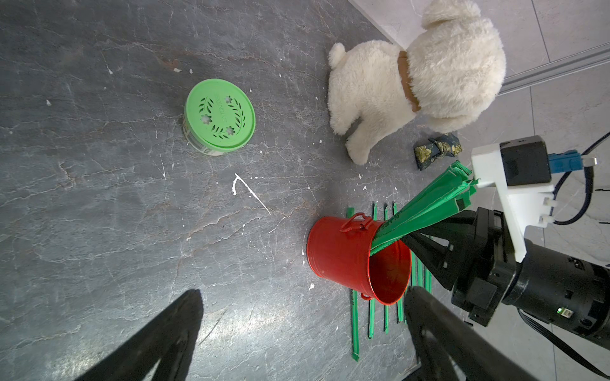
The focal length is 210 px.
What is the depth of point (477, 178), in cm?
18.1
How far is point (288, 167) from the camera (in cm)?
31.5
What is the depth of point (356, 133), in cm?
36.4
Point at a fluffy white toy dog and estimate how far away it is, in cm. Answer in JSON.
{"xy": [380, 86], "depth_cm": 30.9}
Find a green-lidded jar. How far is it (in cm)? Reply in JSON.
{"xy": [220, 116], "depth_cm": 21.3}
